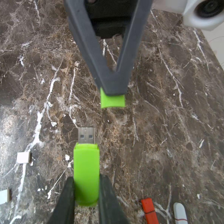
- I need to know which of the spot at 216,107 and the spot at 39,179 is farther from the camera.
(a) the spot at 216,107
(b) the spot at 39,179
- (a)
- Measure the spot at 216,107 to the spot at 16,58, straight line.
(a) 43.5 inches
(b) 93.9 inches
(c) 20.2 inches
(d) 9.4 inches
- (c)
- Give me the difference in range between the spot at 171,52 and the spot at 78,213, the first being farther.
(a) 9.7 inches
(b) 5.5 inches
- (a)
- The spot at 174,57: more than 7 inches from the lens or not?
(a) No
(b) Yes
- (b)
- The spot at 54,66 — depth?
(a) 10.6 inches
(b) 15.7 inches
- (a)
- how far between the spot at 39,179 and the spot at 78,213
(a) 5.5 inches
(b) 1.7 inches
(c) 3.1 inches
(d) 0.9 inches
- (c)
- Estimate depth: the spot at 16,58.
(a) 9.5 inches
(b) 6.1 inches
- (a)
